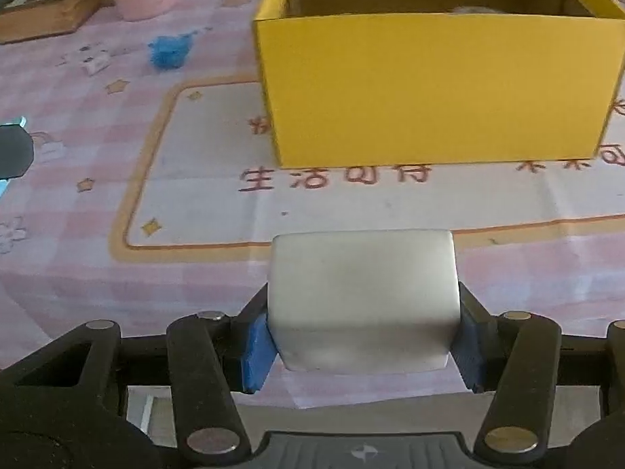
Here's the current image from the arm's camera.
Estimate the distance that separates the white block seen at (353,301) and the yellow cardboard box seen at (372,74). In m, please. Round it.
0.22 m
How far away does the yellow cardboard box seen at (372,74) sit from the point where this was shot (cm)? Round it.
31 cm
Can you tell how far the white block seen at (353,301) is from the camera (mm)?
114 mm
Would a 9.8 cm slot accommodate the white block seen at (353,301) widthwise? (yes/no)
yes
